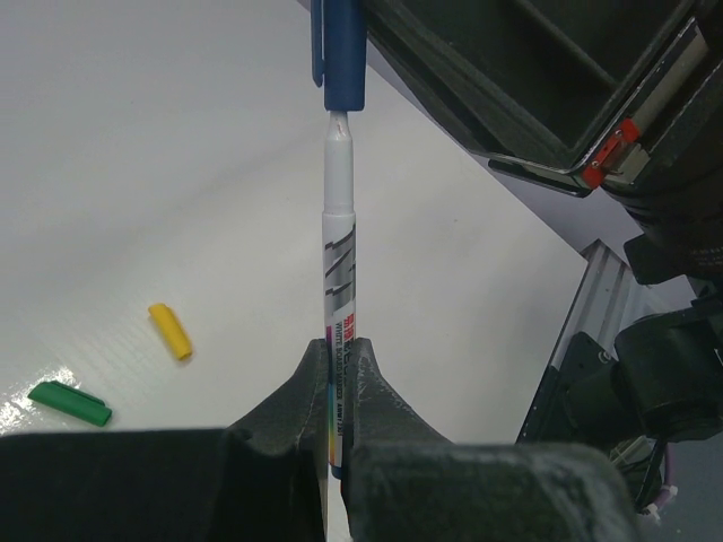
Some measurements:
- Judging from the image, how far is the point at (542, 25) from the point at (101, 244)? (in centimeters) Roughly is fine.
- I get 31 cm.
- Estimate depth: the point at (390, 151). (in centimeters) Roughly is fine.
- I'd estimate 53 cm.
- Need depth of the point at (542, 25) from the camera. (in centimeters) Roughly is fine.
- Depth: 11 cm.
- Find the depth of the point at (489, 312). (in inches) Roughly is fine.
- Close to 18 in.
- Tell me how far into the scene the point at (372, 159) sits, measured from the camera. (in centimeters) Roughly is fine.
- That's 50 cm.
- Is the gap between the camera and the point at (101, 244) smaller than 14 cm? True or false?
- false
